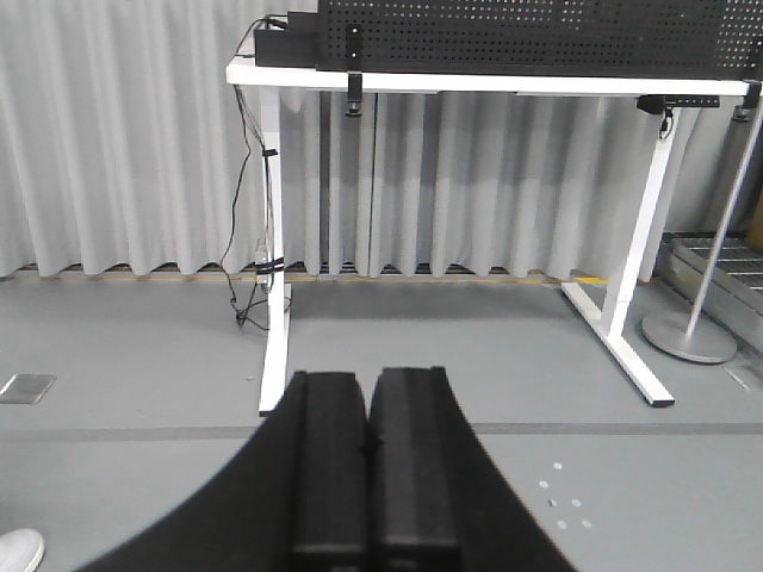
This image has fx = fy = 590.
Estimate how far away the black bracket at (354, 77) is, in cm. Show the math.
Actual size: about 17.7 cm
Edges: (354, 24), (354, 117)
Apparent size = 117 - 24 = 93 px
Depth = focal length * actual size / apparent size = 590 * 17.7 / 93 = 112.3 cm
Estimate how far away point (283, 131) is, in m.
1.937
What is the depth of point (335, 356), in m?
1.732
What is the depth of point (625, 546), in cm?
118.7
